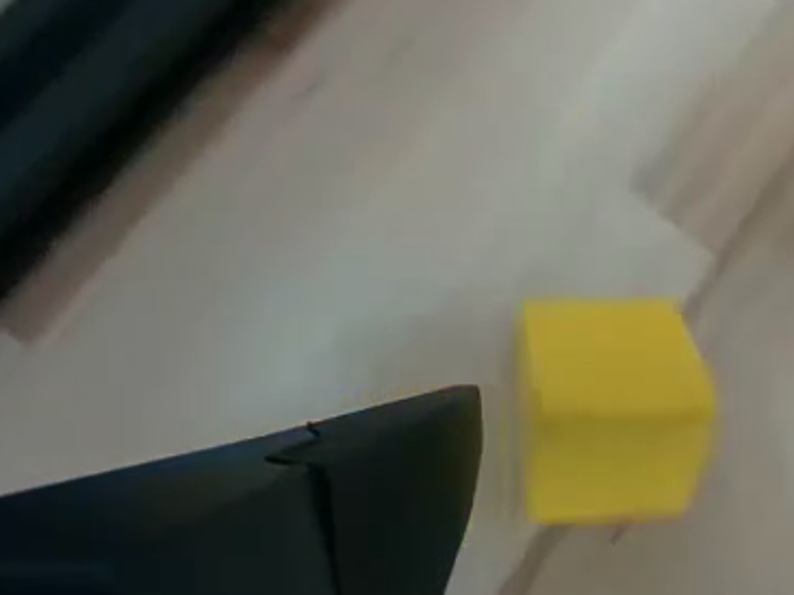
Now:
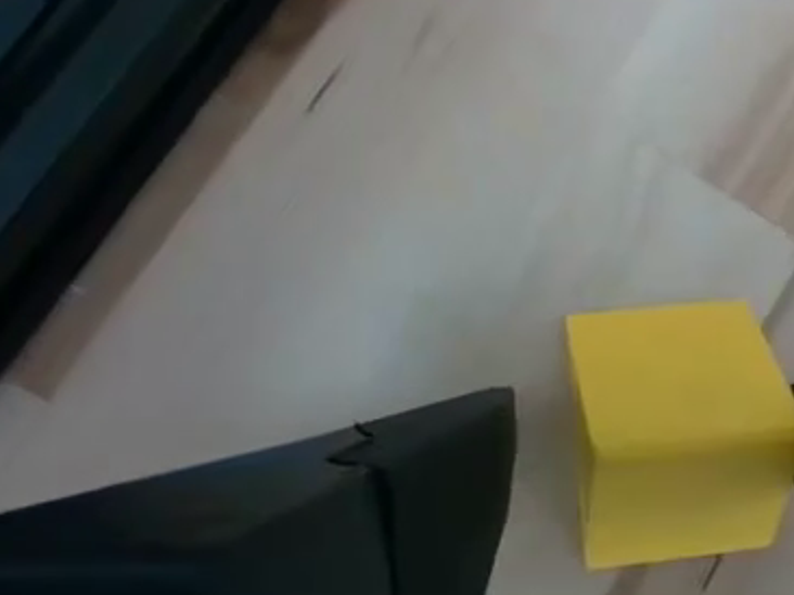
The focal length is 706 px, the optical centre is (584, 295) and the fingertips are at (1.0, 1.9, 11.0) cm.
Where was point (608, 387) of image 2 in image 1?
[559, 364]
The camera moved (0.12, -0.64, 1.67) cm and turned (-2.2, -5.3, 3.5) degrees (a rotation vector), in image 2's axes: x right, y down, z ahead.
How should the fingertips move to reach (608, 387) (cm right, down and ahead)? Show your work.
Match in image 1: (559, 364)
Lens distortion: small
Corrected for the turn = (559, 364) rotated by (2.2, 5.3, -3.5) degrees = (628, 336)
Disparity in y = 336 - 387 = -51 px
Pixels from centre = 336 - 295 = 41 px
Depth = (focal length * move down - pixels from centre * move ahead) / disparity = (706 * (-0.64) - 41 * 1.67) / (-51) = (-451.84 - 68.47) / (-51) = -520.31 / (-51) = 10.2 cm
Right of the camera = (x - centre x) * depth / focal length = (608 - 584) * 10.2 / 706 = 0.3 cm
Down from the camera = (y - centre y) * depth / focal length = (387 - 295) * 10.2 / 706 = 1.3 cm
From the fingertips = (right, down, depth) - fingertips = (0.3, 1.3, 10.2) - (1.0, 1.9, 11.0) = (-0.7, -0.6, -0.8) cm
Would closing now pinch that exact spot? yes
